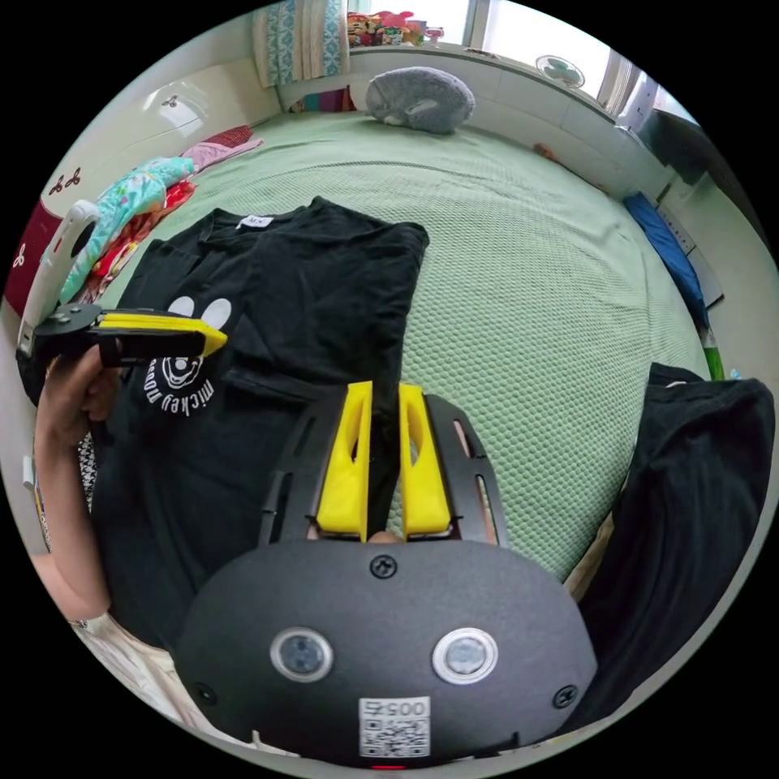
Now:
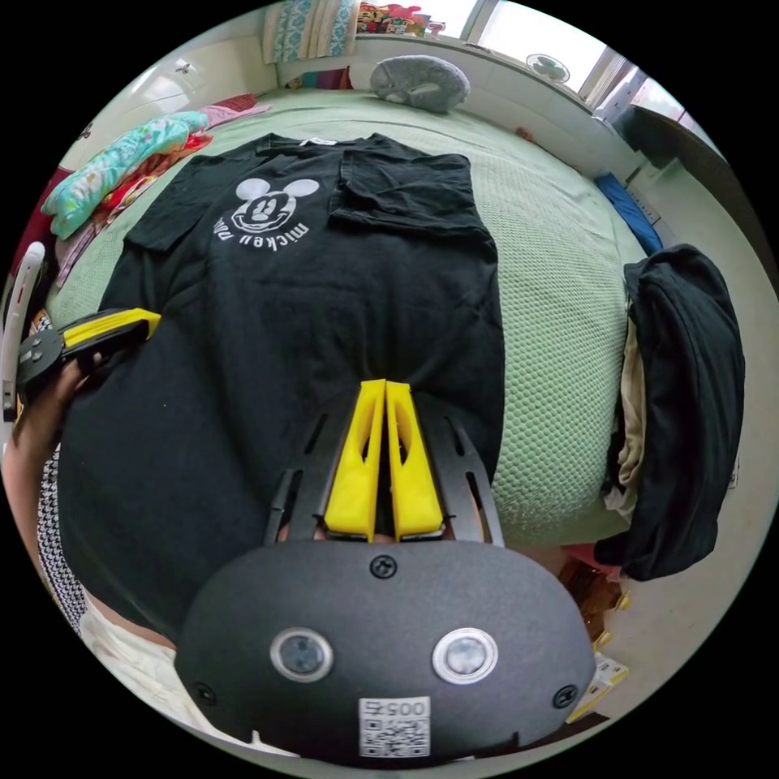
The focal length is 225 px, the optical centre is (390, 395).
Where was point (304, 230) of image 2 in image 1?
[207, 397]
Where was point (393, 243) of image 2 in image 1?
[276, 428]
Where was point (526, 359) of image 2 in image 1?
hidden
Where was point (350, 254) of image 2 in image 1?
[237, 444]
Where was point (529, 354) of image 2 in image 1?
hidden
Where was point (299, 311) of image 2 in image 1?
[202, 506]
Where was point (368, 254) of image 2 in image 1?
[251, 447]
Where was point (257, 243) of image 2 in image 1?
[176, 407]
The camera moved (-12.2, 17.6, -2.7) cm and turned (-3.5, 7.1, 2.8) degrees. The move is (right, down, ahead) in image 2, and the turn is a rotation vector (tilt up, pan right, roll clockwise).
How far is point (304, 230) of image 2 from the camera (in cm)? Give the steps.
Same point in image 1: (207, 397)
Lens distortion: too large to triangulate
Depth ~ 19.3 cm
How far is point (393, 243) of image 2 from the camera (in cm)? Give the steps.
Same point in image 1: (276, 428)
Lens distortion: too large to triangulate
Depth ~ 19.6 cm
